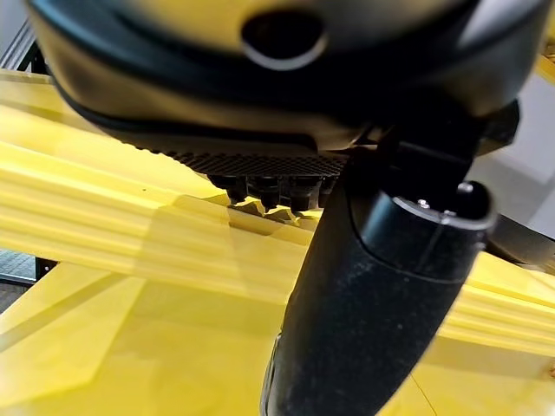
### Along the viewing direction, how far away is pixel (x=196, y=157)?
76 millimetres

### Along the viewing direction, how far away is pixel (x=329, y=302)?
69 millimetres

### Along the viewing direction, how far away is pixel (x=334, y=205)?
70 millimetres

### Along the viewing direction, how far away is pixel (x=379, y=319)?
64 millimetres

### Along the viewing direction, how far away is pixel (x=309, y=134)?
61 millimetres

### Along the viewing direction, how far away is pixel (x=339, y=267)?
66 millimetres

